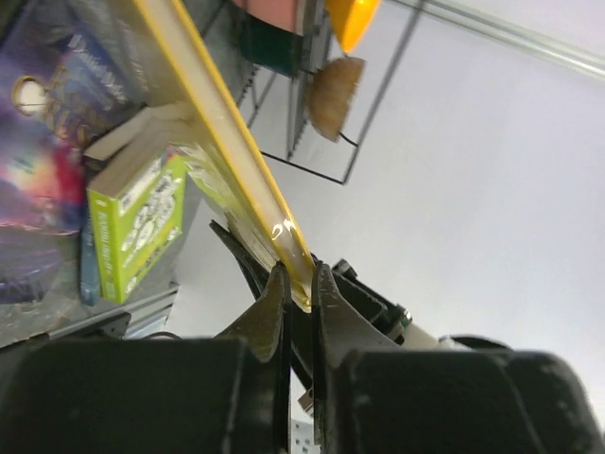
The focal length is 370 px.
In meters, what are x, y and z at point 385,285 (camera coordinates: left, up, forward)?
(-0.161, -0.118, 0.770)

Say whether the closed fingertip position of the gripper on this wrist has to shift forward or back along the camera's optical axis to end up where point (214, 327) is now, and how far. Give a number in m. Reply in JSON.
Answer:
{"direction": "back", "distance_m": 0.063}

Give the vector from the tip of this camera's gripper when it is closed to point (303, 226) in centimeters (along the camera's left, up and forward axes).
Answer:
(0.7, 2.3, 62.2)

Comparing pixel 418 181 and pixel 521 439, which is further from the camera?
pixel 418 181

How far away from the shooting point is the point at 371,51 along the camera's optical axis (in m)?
0.77

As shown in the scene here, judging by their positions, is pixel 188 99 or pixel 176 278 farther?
pixel 176 278

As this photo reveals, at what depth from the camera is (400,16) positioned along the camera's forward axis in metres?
0.77

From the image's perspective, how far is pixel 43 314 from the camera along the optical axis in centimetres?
37.2

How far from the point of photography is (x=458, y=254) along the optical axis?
2.511 ft

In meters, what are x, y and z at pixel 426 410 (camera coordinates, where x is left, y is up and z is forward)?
(-0.012, -0.018, 0.036)

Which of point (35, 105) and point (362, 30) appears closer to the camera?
point (35, 105)

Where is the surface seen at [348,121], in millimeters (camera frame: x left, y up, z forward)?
(-84, 223, 771)

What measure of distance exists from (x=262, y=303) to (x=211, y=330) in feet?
0.07

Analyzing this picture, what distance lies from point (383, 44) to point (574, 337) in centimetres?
72.6

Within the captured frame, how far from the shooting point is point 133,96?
354 mm

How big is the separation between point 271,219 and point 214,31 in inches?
18.51

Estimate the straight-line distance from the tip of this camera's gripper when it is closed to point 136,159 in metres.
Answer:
0.25

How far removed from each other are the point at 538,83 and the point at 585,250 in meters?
0.36

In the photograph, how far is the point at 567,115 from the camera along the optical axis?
2.490 feet

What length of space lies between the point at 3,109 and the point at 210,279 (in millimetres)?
573

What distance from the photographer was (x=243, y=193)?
0.12 m

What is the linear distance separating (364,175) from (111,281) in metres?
0.52

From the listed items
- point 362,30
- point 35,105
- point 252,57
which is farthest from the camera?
point 252,57

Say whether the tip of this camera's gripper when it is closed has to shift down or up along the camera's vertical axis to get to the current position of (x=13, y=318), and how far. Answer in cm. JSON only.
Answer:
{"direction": "down", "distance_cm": 6.3}

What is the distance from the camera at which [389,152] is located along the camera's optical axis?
769 millimetres

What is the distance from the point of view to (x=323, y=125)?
546mm

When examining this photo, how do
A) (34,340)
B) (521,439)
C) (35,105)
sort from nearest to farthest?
(521,439), (35,105), (34,340)
